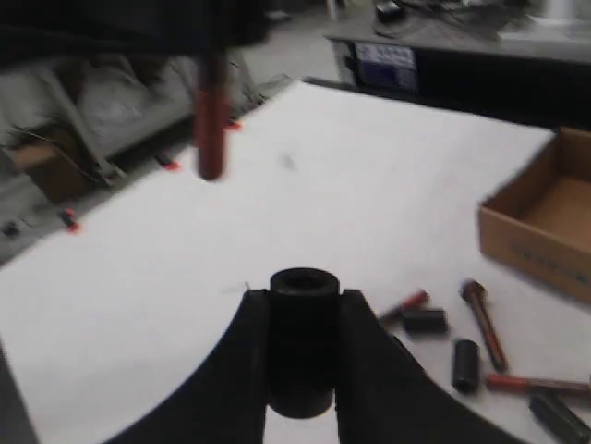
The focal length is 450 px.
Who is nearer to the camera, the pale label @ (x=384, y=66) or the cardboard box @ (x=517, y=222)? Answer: cardboard box
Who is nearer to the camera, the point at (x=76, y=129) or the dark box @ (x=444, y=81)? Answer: dark box @ (x=444, y=81)
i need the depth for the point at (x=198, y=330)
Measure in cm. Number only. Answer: 42.1
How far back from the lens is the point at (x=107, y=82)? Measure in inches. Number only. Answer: 100.9
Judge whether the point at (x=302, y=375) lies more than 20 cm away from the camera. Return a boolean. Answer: false
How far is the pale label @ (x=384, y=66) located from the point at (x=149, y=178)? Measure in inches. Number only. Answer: 17.2
